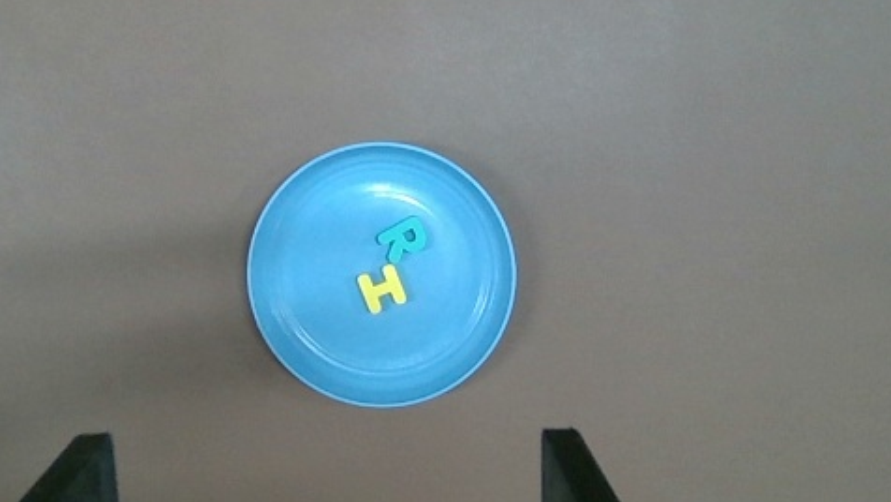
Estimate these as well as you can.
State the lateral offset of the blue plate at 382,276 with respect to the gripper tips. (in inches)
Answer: Measured sideways from the fingers, the position of the blue plate at 382,276 is 0.7 in right.
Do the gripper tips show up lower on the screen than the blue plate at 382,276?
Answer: Yes.
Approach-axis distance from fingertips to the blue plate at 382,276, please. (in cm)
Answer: Looking down the gripper's axis, the fingertips are behind the blue plate at 382,276 by 38.0 cm.
